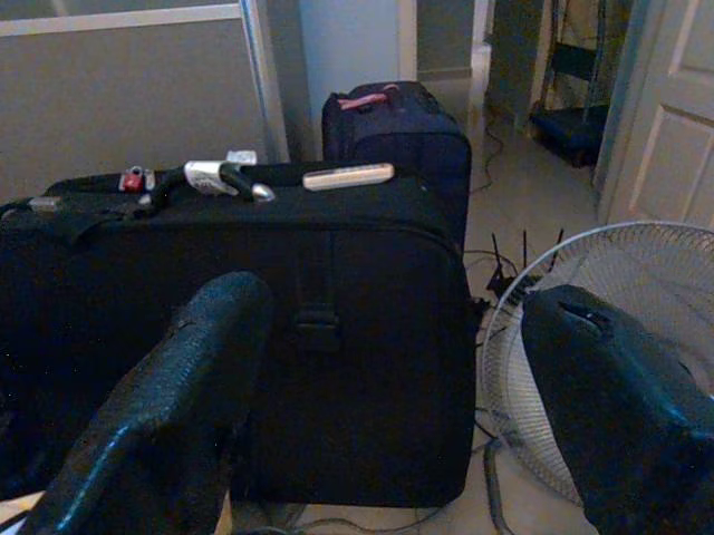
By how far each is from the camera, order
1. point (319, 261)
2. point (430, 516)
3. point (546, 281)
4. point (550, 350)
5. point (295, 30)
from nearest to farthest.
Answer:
point (550, 350)
point (319, 261)
point (546, 281)
point (430, 516)
point (295, 30)

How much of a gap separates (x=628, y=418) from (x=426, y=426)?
663 mm

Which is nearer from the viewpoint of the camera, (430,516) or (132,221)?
(132,221)

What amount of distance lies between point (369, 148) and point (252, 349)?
0.67 metres

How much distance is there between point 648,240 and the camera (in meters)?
0.63

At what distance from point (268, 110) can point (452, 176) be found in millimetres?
335

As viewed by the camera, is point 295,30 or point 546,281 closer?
point 546,281

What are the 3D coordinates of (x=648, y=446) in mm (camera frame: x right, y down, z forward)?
(39, 24, 62)

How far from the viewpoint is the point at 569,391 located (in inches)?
3.21

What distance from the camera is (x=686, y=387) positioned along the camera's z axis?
64 mm

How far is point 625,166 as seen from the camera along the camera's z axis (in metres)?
1.42

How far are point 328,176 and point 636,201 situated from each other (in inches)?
46.47

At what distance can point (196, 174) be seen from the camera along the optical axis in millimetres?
595

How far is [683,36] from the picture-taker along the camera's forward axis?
3.807ft

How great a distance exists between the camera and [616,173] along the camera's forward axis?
146.7 cm

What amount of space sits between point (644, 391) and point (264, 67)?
809 millimetres

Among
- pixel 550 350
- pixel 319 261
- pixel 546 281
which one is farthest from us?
pixel 546 281

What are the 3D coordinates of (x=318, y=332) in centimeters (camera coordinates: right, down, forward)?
(-5.3, 8.0, 57.5)

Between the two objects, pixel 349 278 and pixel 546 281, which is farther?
pixel 546 281

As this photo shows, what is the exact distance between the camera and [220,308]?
0.266 feet

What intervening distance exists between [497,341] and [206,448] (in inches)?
26.07

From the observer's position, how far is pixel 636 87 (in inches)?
52.41

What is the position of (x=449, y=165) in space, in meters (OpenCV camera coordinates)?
(0.144, -0.168, 0.741)
